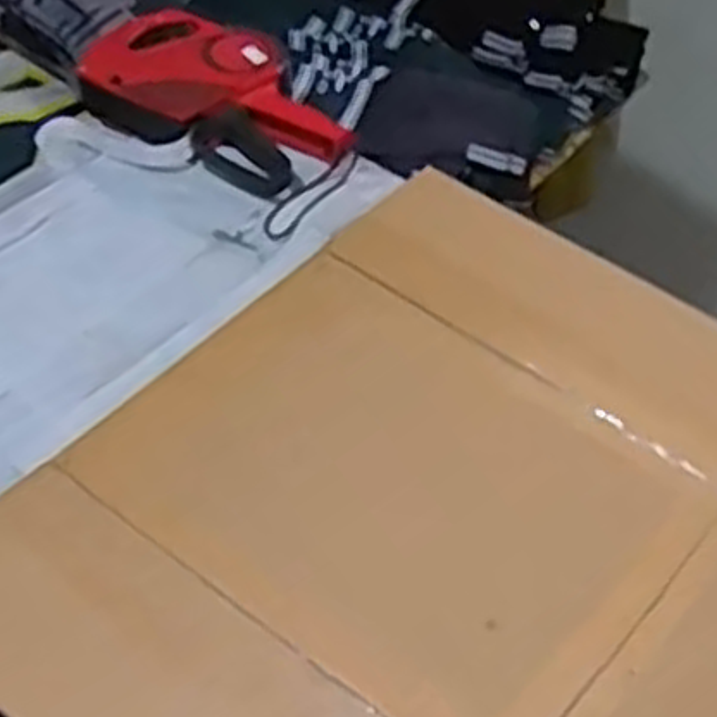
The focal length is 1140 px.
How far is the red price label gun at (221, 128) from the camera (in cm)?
92.9
